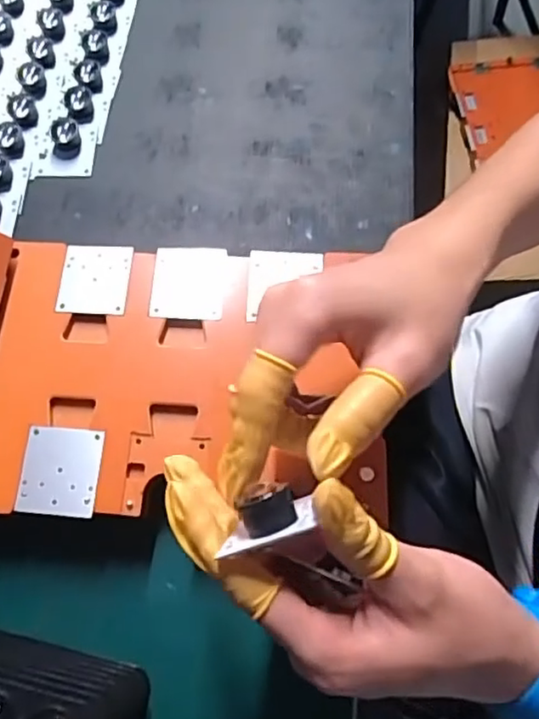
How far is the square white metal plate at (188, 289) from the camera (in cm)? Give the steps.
Edges: (151, 285), (229, 285)
Actual size ≈ 4.9 cm
Size in pixels = 229 - 151 = 78 px
Focal length ≈ 620 px
Depth = focal length * actual size / size in pixels = 620 * 4.9 / 78 = 38.9 cm
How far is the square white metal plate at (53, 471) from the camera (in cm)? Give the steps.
Edges: (68, 427), (54, 516)
Actual size ≈ 5.1 cm
Size in pixels = sqrt((68 - 54)^2 + (516 - 427)^2) = 90 px
Depth = focal length * actual size / size in pixels = 620 * 5.1 / 90 = 35.1 cm
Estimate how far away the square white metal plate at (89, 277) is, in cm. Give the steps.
Edges: (60, 281), (129, 281)
Actual size ≈ 4.5 cm
Size in pixels = 129 - 60 = 69 px
Depth = focal length * actual size / size in pixels = 620 * 4.5 / 69 = 40.4 cm
